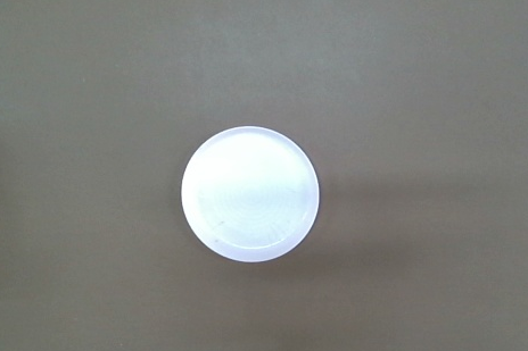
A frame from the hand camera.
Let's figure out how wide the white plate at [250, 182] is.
18.5 cm
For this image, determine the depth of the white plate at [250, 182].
59.9 cm
